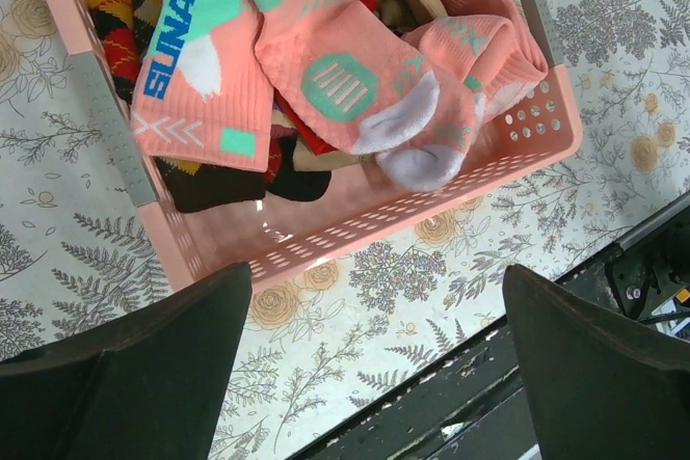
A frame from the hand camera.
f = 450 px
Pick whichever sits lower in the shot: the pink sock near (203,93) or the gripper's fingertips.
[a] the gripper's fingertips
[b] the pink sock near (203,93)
a
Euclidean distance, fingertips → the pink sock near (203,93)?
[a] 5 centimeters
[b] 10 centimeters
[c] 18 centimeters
c
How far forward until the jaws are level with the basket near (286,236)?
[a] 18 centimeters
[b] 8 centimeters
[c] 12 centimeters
c
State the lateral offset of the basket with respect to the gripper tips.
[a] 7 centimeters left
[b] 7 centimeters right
a
